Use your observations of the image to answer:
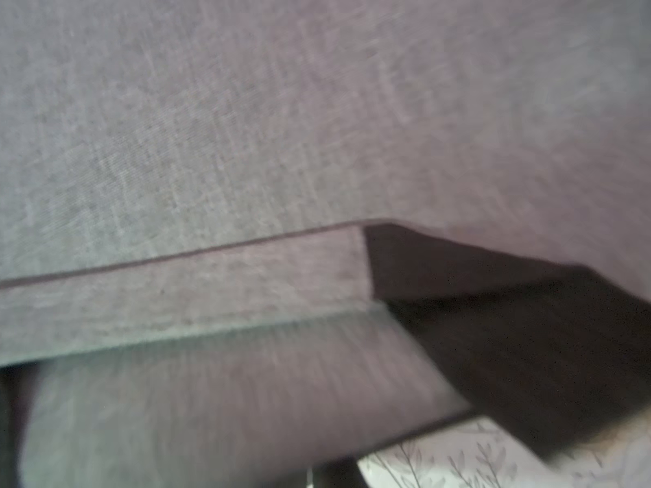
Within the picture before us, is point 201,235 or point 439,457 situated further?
point 439,457

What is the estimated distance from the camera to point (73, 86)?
0.10 m

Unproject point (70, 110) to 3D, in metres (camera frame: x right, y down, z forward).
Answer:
(-0.097, -0.048, 0.098)

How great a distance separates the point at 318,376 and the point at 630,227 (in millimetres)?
117

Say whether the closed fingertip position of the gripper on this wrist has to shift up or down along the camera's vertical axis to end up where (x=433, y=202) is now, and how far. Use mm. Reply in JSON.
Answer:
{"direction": "up", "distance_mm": 63}

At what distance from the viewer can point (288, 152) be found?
94 millimetres

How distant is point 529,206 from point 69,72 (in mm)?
176

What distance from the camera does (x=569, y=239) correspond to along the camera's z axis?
0.10 meters

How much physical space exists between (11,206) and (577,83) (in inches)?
8.13

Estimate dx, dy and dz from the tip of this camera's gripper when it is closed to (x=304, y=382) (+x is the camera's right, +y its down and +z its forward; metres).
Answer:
(-0.003, -0.001, 0.007)

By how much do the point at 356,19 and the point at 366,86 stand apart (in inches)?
0.94

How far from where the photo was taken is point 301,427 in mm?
71

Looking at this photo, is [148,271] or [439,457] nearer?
[148,271]

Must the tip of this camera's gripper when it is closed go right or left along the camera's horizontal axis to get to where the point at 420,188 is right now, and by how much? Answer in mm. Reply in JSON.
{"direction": "right", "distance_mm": 37}

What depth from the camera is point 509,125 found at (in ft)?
0.32

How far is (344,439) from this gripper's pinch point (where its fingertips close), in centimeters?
2.5

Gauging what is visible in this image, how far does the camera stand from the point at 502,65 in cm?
9.9

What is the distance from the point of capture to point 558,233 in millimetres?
98

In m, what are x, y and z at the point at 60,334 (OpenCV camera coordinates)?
(-0.081, 0.026, 0.078)

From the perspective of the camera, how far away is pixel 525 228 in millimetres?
97

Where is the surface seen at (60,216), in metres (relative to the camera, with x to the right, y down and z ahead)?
(-0.095, -0.009, 0.092)

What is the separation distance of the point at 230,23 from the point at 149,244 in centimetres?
8.1

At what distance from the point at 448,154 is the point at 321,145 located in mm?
44

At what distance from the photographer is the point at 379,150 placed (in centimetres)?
9.6
